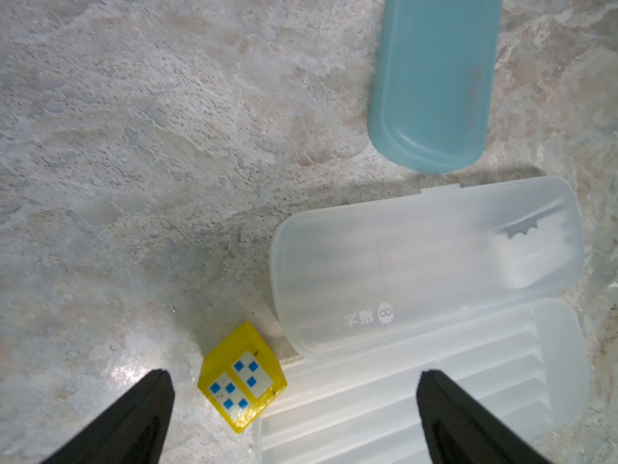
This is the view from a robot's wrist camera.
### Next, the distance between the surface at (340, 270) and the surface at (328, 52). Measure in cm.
12.5cm

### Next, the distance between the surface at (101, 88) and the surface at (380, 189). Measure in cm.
16.1cm

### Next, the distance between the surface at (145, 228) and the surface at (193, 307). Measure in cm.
4.6cm

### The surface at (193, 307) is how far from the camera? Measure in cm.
13.4cm

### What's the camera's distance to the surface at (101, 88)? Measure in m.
0.126m

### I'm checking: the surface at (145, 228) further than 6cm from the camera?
yep

